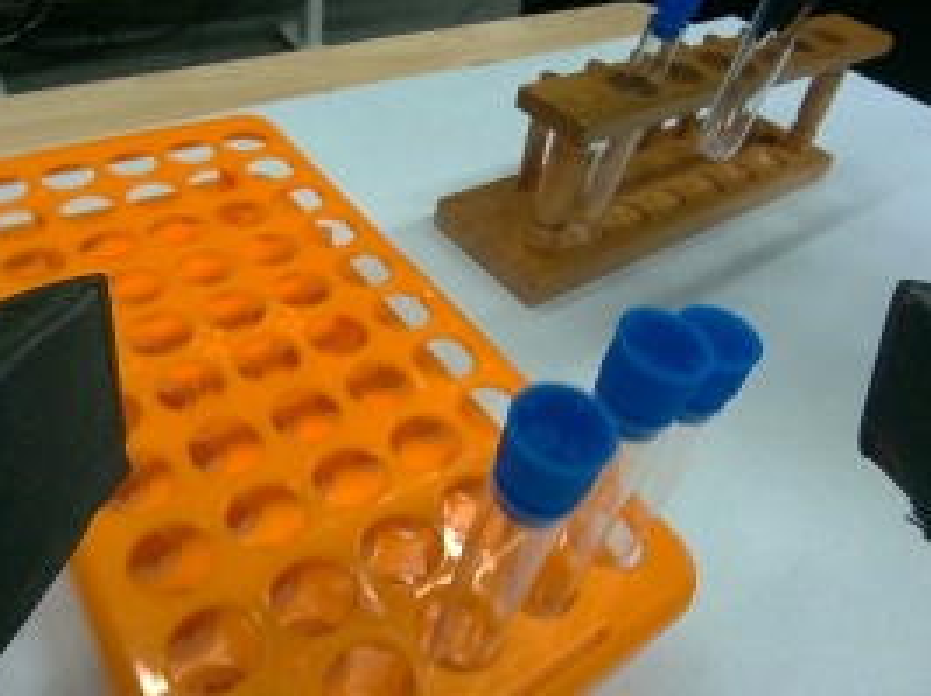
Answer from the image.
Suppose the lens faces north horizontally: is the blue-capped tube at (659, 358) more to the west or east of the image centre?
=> East
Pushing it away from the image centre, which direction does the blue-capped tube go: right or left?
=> Right
